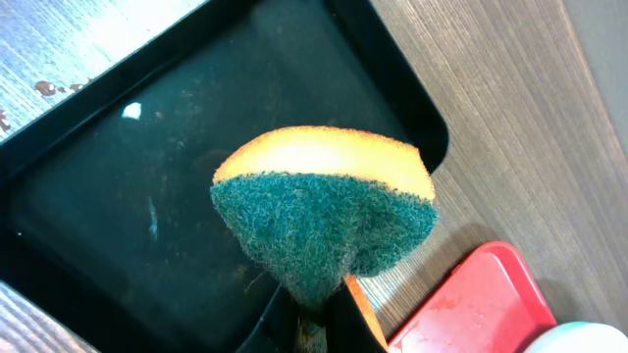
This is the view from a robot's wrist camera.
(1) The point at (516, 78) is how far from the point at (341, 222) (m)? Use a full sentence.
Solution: From the point at (341, 222) to the point at (516, 78) it is 0.356 m.
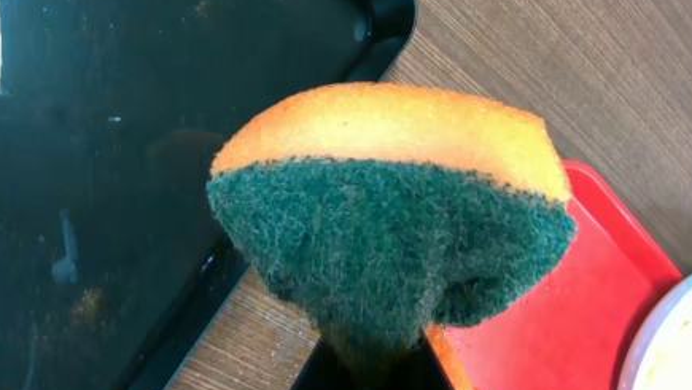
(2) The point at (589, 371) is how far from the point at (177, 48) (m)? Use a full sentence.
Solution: From the point at (177, 48) to the point at (589, 371) it is 0.318 m.
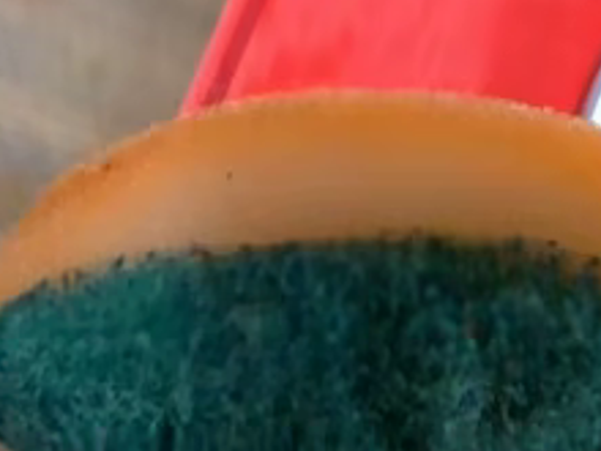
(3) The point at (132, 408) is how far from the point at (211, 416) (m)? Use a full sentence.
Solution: From the point at (211, 416) to the point at (132, 408) it is 0.007 m.
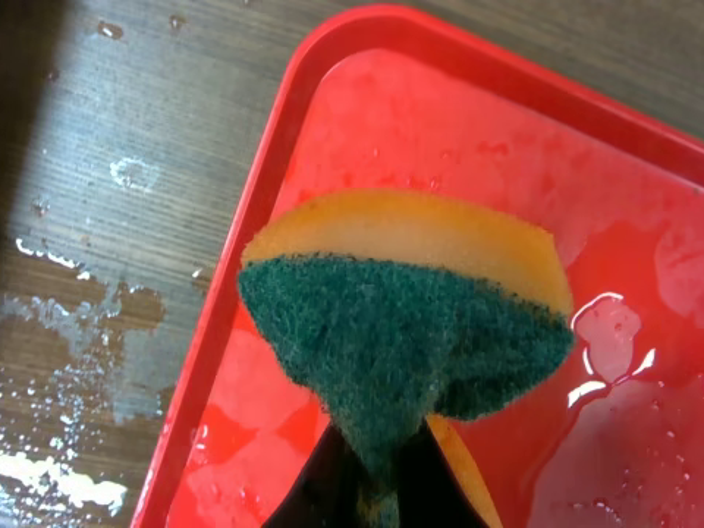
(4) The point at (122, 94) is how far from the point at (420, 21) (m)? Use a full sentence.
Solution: From the point at (420, 21) to the point at (122, 94) it is 0.133 m.
